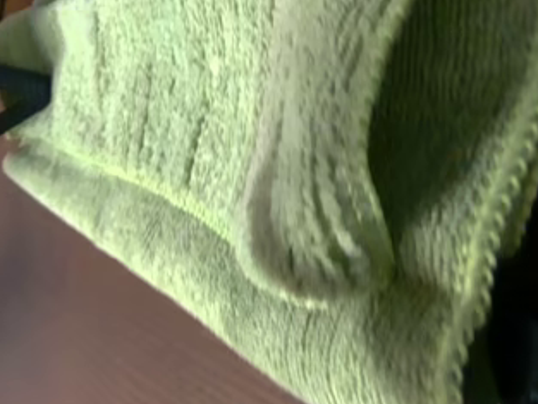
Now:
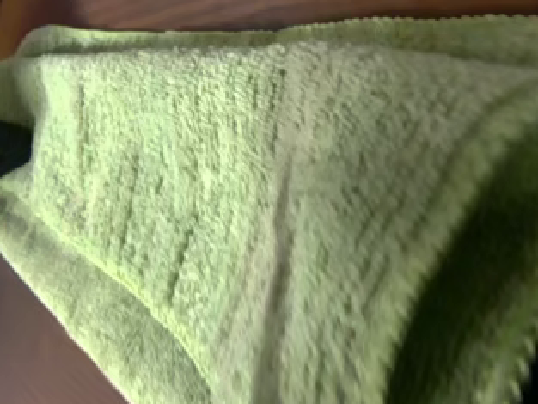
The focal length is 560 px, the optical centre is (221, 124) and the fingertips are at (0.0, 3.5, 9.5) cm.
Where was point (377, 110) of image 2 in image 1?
out of view
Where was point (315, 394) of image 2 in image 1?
[311, 169]
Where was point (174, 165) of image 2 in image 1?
[184, 62]
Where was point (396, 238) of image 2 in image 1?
[366, 20]
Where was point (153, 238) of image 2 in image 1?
[168, 135]
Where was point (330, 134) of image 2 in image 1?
out of view
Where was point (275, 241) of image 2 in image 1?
[275, 85]
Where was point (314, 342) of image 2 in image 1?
[307, 129]
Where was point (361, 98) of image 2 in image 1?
out of view
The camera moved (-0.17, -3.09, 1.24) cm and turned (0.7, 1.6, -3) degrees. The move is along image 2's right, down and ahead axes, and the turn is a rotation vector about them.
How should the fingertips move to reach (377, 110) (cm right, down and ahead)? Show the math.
In image 1: out of view, so can't triangulate
Estimated depth ≈ 9.9 cm
Right of the camera = (x - centre x) · depth / focal length = (377 - 221) · 9.9 / 560 = 2.8 cm
Down from the camera = (y - centre y) · depth / focal length = (110 - 124) · 9.9 / 560 = -0.2 cm
From the fingertips = (right, down, depth) - fingertips = (2.8, -0.2, 9.9) - (0.0, 3.5, 9.5) = (2.8, -3.7, 0.4) cm
Would closing now pinch that exact spot? no
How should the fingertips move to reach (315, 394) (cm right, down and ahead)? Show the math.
In image 1: (311, 169)
Lens distortion: small
Corrected for the turn = (311, 169) rotated by (-0.7, -1.6, 3) degrees = (292, 180)
Disparity in y = 180 - 394 = -214 px
Pixels from centre = 180 - 124 = 56 px
Depth = (focal length · move down - pixels from centre · move ahead) / disparity = (560 · (-3.09) - 56 · 1.24) / (-214) = (-1730.4 - 69.44) / (-214) = -1799.84 / (-214) = 8.4 cm
Right of the camera = (x - centre x) · depth / focal length = (315 - 221) · 8.4 / 560 = 1.4 cm
Down from the camera = (y - centre y) · depth / focal length = (394 - 124) · 8.4 / 560 = 4.0 cm
From the fingertips = (right, down, depth) - fingertips = (1.4, 4.0, 8.4) - (0.0, 3.5, 9.5) = (1.4, 0.5, -1.1) cm
Would closing now pinch that exact spot? yes
